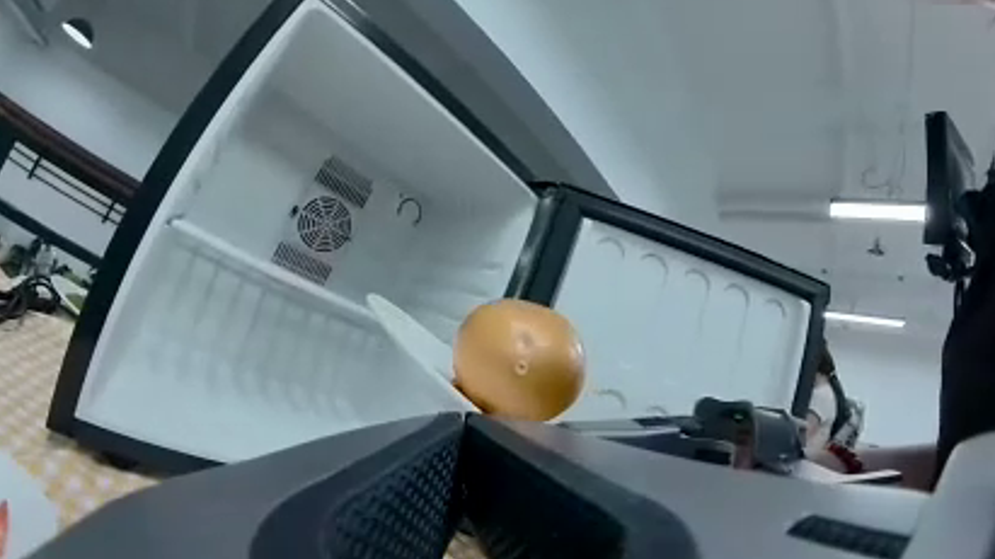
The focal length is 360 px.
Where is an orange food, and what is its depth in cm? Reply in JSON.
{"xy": [519, 356], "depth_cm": 19.9}
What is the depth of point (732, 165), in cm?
337.4
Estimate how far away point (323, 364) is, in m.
0.54
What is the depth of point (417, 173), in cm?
55.5
